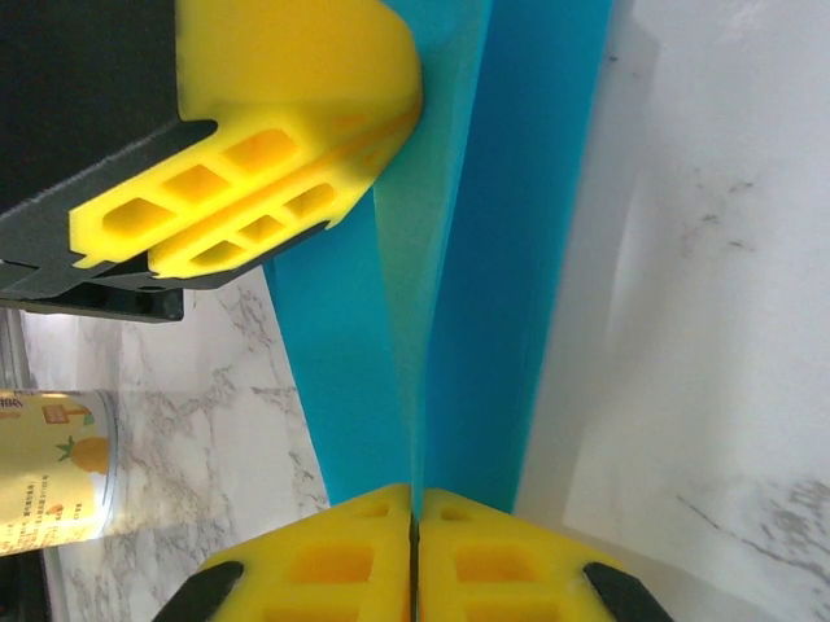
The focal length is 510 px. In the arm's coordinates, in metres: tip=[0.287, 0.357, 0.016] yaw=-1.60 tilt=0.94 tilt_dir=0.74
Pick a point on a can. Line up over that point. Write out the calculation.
Can: pixel (59, 443)
Going straight down, the gripper lands at: (447, 506)
Gap right in the image: about -0.204 m
Gap up in the image: about 0.004 m
Image right, in the arm's axes = (cos(yaw), sin(yaw)) = (cos(-1.60), sin(-1.60)) = (-0.029, -1.000)
Image up, in the arm's axes = (-sin(yaw), cos(yaw)) = (1.000, -0.029)
Move = gap right * image right + gap up * image up = -0.204 * (-0.029, -1.000) + 0.004 * (1.000, -0.029) = (0.010, 0.204) m
Target = tip + move = (0.287, 0.357) + (0.010, 0.204) = (0.297, 0.561) m
Distance to move = sqrt(0.010^2 + 0.204^2) = 0.204 m
Already lined up (within 0.02 m)? 0.204 >= 0.02, so no
